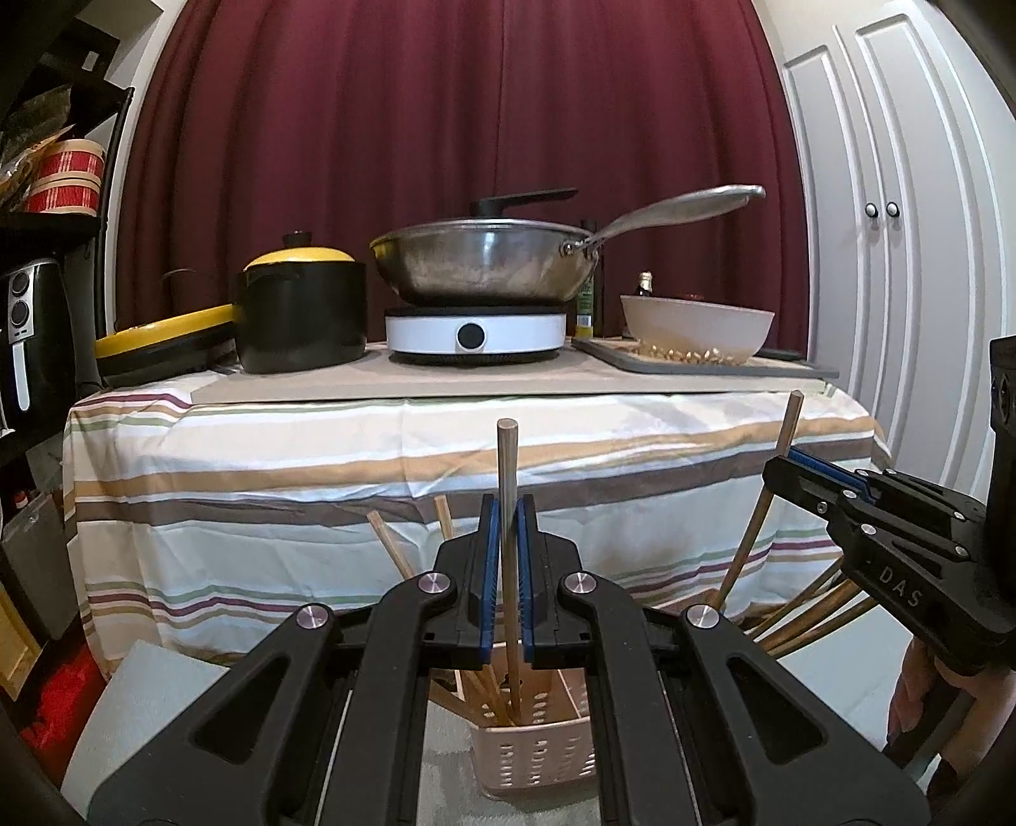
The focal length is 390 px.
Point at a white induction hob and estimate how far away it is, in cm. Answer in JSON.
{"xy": [421, 333], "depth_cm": 45.0}
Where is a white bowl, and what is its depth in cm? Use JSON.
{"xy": [679, 325], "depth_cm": 44.3}
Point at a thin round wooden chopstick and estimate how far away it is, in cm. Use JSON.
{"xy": [788, 428], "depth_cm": 15.2}
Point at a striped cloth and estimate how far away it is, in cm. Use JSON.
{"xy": [209, 520], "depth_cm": 32.6}
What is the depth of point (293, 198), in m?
0.696
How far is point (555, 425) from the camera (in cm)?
37.5
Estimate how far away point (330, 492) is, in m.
0.329
